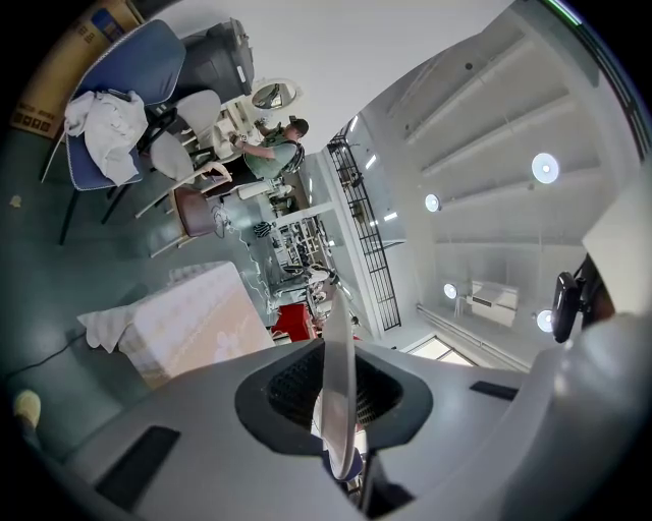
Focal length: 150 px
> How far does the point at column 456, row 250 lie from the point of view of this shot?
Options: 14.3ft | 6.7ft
14.3ft
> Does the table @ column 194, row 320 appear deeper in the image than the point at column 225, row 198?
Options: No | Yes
No
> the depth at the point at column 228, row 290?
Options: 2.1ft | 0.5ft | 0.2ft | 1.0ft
2.1ft
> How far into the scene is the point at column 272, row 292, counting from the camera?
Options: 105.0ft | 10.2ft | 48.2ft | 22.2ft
10.2ft
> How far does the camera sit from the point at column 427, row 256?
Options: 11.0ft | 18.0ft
18.0ft
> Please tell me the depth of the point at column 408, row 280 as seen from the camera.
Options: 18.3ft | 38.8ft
18.3ft
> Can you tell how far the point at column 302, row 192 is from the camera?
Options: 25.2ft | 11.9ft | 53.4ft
25.2ft
